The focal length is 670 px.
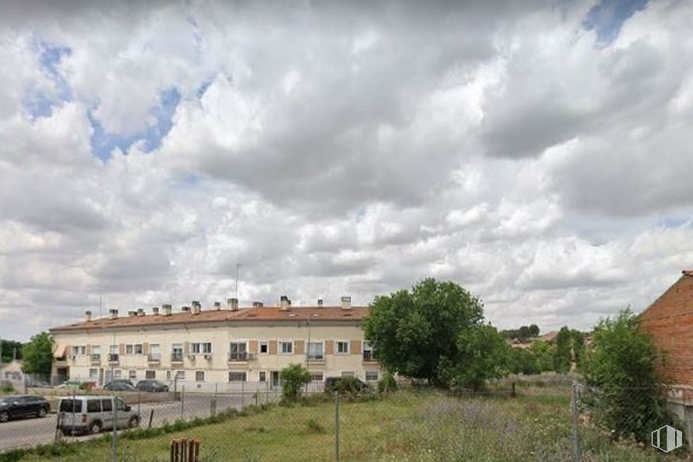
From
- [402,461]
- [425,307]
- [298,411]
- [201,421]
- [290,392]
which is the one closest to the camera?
[402,461]

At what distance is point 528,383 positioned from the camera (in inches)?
1960

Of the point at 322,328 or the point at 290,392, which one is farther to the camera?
the point at 322,328

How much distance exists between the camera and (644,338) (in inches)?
769

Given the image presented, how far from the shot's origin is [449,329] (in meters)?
50.4

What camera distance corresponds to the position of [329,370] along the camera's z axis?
65.1m

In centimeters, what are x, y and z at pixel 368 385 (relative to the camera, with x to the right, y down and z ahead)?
(166, 1182, 5119)

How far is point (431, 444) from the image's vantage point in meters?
14.9

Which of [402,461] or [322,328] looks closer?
[402,461]

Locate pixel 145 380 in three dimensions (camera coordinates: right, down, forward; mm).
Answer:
(-17727, 13209, 58969)

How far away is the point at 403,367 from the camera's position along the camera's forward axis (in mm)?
50906

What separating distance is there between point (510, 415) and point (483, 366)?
73.7 feet

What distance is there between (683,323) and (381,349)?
116 feet

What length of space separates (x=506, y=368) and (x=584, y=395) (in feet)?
77.5

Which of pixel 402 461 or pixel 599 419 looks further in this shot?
pixel 599 419

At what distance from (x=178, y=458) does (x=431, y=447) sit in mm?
5728

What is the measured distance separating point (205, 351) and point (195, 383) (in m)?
4.50

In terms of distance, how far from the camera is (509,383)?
52.7 metres

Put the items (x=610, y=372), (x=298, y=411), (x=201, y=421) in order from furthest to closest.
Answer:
(x=298, y=411)
(x=201, y=421)
(x=610, y=372)

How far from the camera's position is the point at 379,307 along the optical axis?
5375cm

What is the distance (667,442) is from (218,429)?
49.4 feet

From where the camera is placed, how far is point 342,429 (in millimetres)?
22844

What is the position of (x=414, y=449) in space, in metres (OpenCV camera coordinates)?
(1.61, 5.15, 15.78)
